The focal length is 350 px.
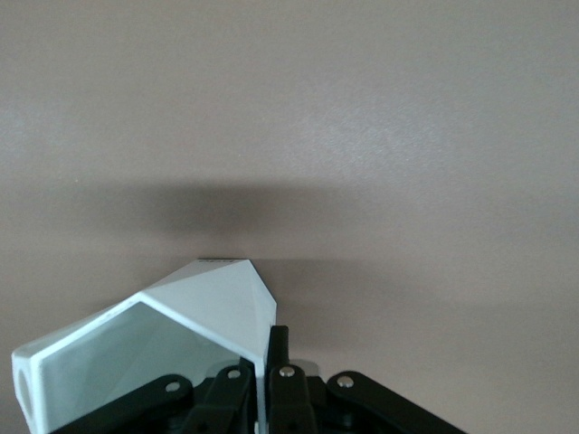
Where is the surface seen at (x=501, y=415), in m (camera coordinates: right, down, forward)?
(0.131, 0.123, 0.216)

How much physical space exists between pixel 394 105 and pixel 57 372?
203mm

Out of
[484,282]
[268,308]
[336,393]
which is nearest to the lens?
[336,393]

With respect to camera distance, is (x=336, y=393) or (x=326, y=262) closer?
(x=336, y=393)

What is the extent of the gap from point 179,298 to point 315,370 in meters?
0.115

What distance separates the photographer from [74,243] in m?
0.212

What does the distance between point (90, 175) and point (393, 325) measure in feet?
0.663

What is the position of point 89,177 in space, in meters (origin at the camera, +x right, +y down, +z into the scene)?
(-0.120, -0.024, 0.206)

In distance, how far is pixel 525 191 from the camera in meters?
0.196

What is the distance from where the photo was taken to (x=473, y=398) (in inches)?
8.47

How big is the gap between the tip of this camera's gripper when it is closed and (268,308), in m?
0.023

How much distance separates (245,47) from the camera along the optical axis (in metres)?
0.191

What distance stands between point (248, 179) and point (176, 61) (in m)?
0.076

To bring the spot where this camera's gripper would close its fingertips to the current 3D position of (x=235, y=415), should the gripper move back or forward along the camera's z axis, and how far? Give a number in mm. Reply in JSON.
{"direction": "back", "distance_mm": 71}

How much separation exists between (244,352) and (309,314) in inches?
3.57

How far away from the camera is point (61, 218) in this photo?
0.210m

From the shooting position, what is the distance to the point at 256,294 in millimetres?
176

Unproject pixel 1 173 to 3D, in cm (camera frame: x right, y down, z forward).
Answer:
(-17.4, -2.7, 20.8)

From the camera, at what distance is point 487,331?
209mm

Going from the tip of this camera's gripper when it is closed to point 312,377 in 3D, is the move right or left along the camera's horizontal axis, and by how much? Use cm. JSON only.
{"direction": "right", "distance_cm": 1.8}

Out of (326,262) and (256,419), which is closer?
(256,419)

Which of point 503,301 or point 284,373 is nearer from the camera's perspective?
point 284,373

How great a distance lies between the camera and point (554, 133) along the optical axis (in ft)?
0.625

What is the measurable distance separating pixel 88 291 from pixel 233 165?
4.79 inches

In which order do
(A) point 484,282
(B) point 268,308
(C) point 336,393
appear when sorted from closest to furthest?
(C) point 336,393 → (B) point 268,308 → (A) point 484,282

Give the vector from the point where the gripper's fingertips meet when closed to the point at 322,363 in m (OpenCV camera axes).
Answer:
(0.030, 0.031, 0.053)

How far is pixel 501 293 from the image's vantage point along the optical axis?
8.07 inches
